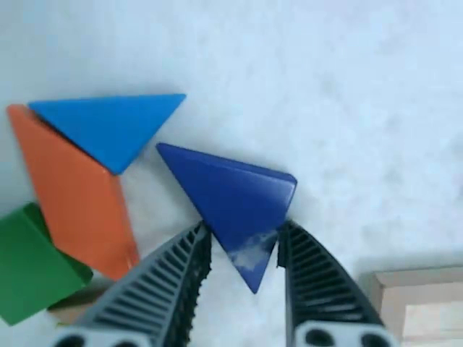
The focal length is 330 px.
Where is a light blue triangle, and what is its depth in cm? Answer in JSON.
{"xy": [108, 123], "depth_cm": 9.8}
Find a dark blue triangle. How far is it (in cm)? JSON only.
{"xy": [231, 199], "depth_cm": 10.7}
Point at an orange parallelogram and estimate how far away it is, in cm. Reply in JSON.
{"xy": [73, 192], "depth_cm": 10.4}
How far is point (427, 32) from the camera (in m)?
0.099
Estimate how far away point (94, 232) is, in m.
0.109
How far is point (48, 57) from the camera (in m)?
0.098
